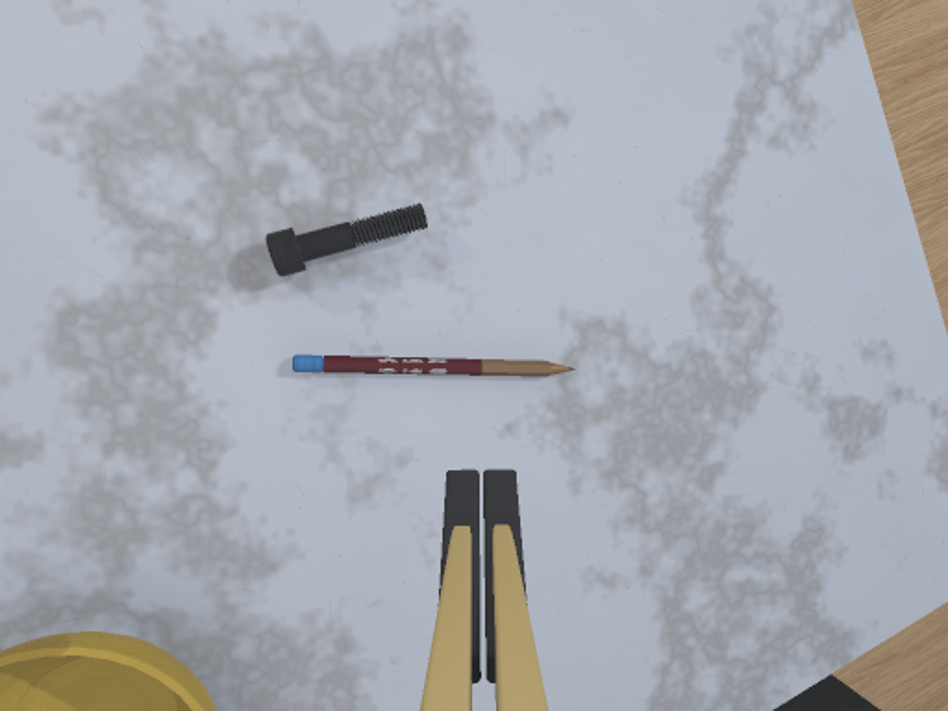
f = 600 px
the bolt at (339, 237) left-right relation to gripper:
left
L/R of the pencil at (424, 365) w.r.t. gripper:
left
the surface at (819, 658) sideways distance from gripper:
right: 0.192 meters
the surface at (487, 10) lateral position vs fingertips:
right: 0.004 meters
